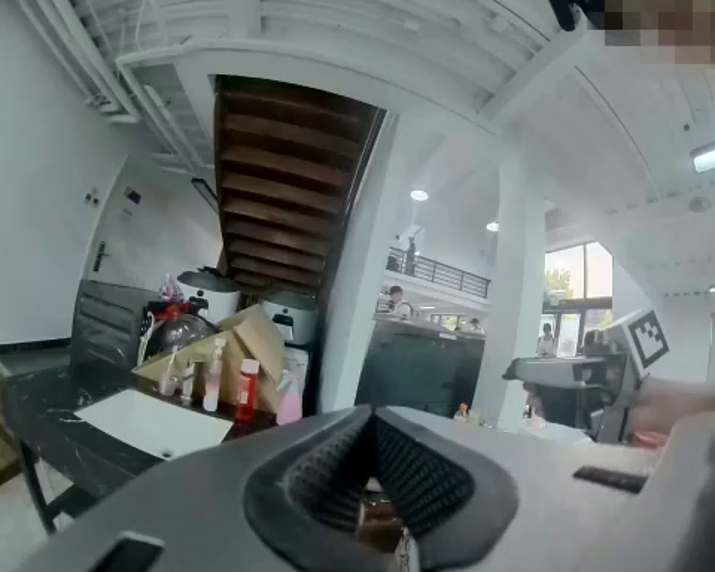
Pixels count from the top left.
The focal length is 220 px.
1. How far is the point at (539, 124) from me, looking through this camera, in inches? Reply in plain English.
The point at (539, 124) has a depth from the camera of 46.9 in.
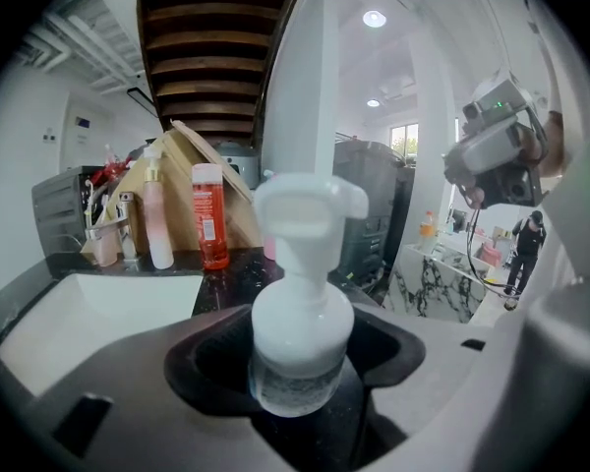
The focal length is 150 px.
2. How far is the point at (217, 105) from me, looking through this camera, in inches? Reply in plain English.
The point at (217, 105) has a depth from the camera of 52.2 in.
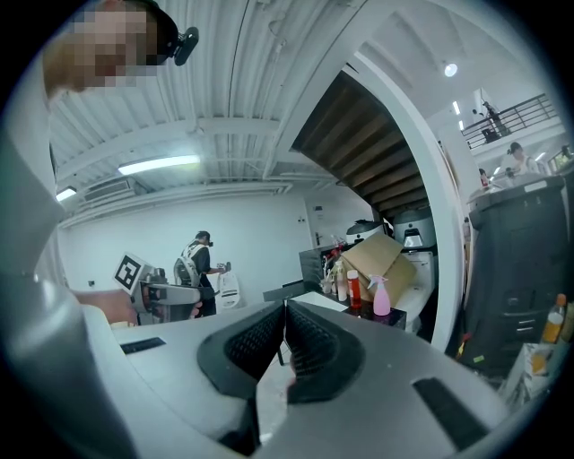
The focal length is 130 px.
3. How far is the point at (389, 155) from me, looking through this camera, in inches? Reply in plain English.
The point at (389, 155) has a depth from the camera of 59.0 in.
